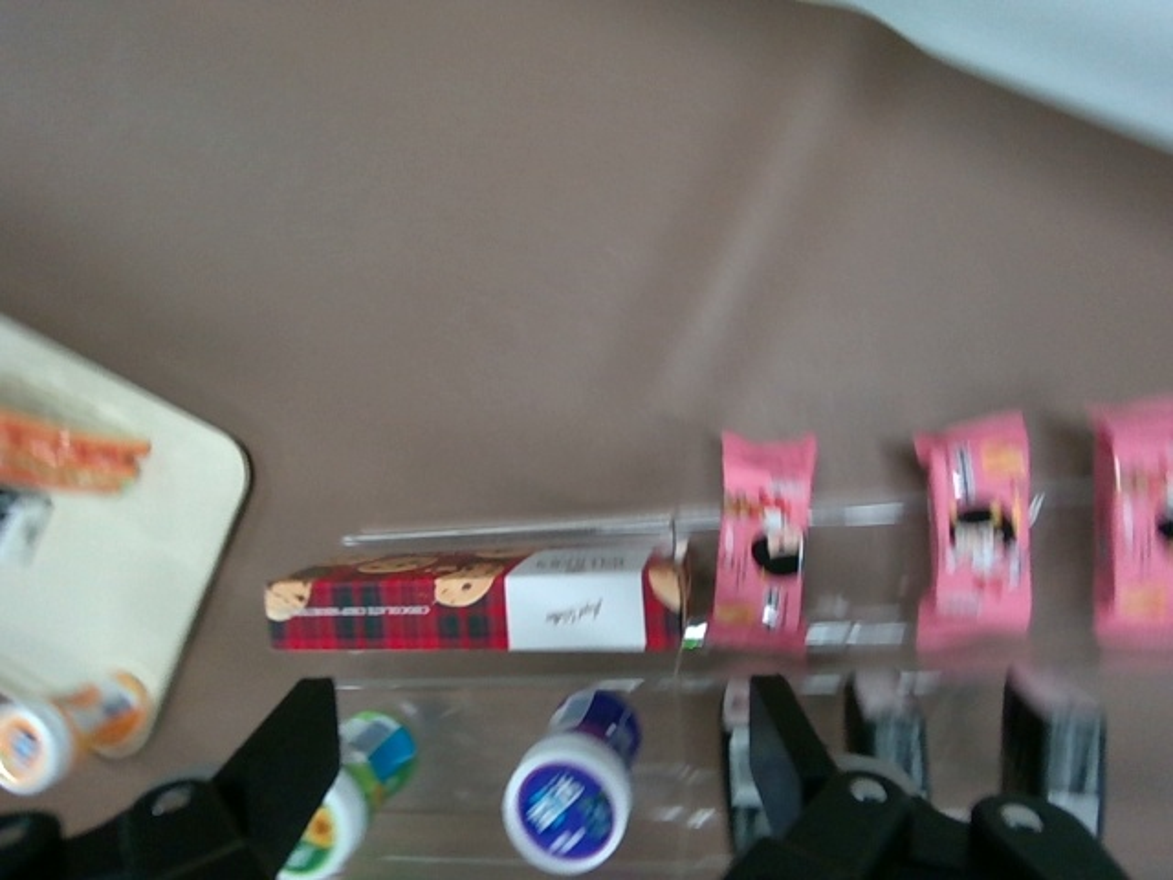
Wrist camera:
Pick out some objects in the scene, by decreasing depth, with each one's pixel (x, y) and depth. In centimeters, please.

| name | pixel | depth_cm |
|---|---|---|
| white tray | [109, 583] | 54.8 |
| white bottle | [41, 741] | 46.1 |
| pink snack packet | [757, 604] | 39.9 |
| white bottle | [378, 752] | 38.0 |
| pink snack packet | [977, 472] | 37.9 |
| pink snack packet | [1133, 450] | 36.8 |
| red plaid cookie box | [602, 598] | 36.7 |
| white bottle | [567, 805] | 31.0 |

